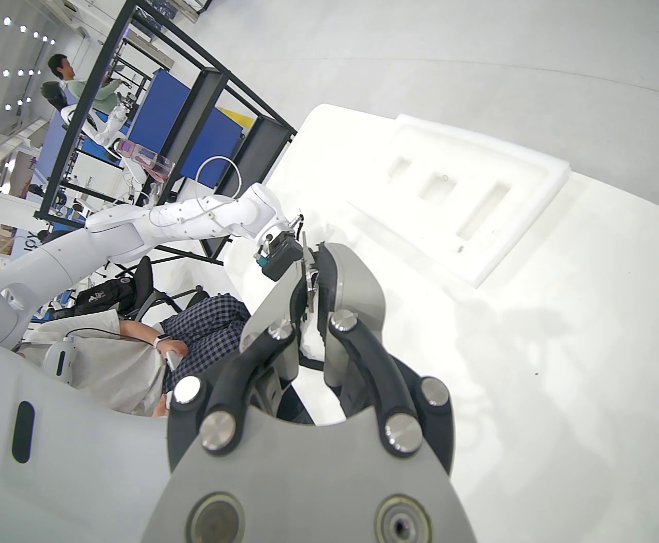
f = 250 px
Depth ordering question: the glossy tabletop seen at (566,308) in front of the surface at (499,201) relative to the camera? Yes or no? Yes
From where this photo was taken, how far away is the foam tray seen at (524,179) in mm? ~330 millimetres
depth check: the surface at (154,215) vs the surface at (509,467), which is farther The surface at (154,215)
